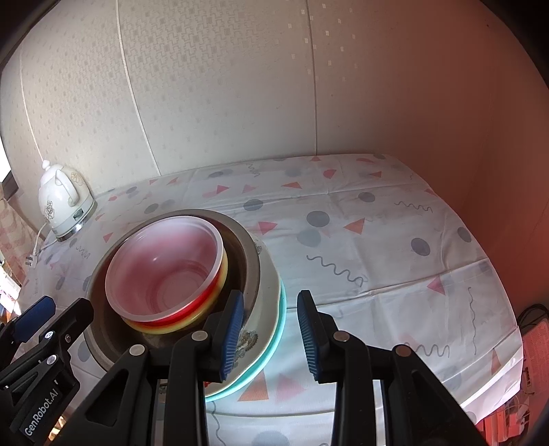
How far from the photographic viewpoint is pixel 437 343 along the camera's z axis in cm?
14.2

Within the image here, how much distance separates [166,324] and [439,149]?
0.800 m

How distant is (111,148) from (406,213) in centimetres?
64.2

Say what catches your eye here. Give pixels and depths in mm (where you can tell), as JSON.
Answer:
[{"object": "white patterned bowl", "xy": [264, 302], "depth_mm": 168}, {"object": "white electric kettle", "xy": [63, 202]}, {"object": "patterned tablecloth", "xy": [377, 240], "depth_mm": 247}, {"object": "translucent pink bowl", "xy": [164, 270], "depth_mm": 205}, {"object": "metal bowl", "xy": [247, 254], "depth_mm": 167}, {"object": "teal plate", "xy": [278, 329], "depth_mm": 160}]

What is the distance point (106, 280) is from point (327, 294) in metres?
0.213

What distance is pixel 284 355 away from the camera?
166 millimetres

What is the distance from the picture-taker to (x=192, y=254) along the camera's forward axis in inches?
8.09

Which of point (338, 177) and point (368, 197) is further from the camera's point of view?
point (338, 177)

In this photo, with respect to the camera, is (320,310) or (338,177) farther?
(338,177)

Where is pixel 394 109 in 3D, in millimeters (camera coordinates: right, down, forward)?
(321, -336, 398)

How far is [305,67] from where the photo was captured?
1.090 ft

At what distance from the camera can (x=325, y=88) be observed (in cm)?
36.8

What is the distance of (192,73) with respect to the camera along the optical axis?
311 mm

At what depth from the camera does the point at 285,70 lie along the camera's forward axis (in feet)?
1.097

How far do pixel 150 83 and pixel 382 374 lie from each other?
54.2 cm

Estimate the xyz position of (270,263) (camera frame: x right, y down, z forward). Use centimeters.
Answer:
(0.0, 2.2, 19.3)

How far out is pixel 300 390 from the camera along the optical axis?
0.142 m

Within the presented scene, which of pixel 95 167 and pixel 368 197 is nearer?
pixel 368 197
